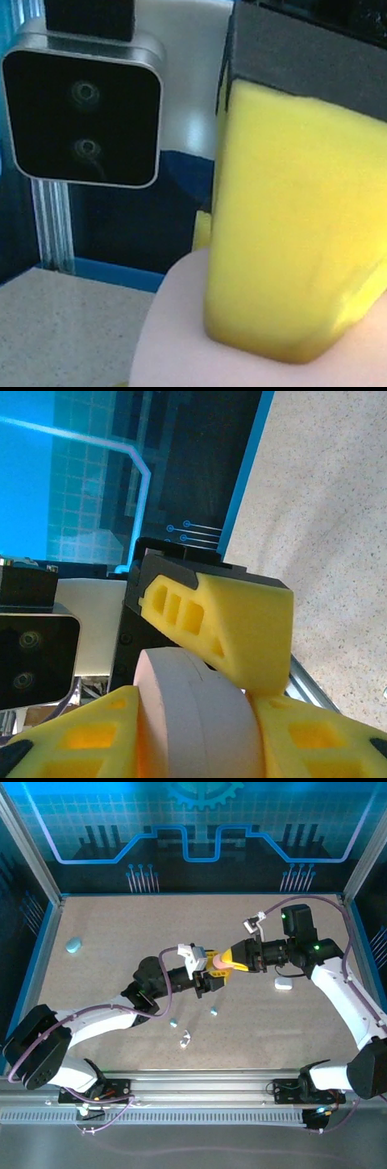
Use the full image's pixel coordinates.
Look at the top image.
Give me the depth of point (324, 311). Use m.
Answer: about 0.060 m
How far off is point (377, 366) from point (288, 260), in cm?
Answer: about 2.1 cm
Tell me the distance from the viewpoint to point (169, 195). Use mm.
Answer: about 744 mm
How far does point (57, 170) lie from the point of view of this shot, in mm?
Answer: about 154 mm
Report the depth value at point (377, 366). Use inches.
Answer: about 2.6 in
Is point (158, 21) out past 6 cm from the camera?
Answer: yes
